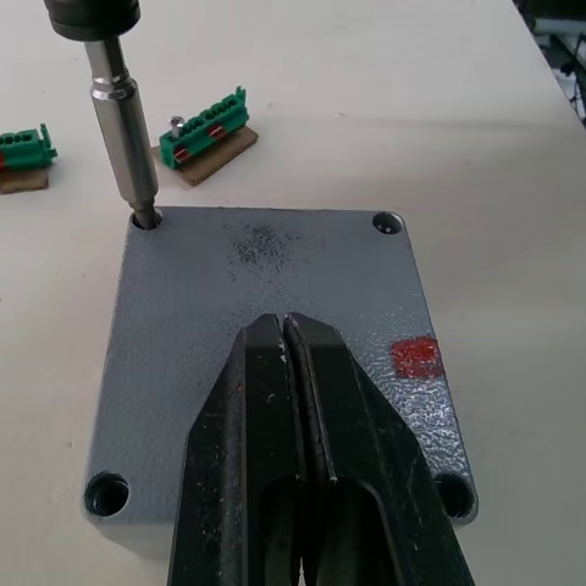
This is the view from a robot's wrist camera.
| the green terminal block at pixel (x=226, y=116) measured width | 1.3cm |
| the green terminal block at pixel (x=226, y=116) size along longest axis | 4.4cm |
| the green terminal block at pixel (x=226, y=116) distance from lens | 20.8cm |
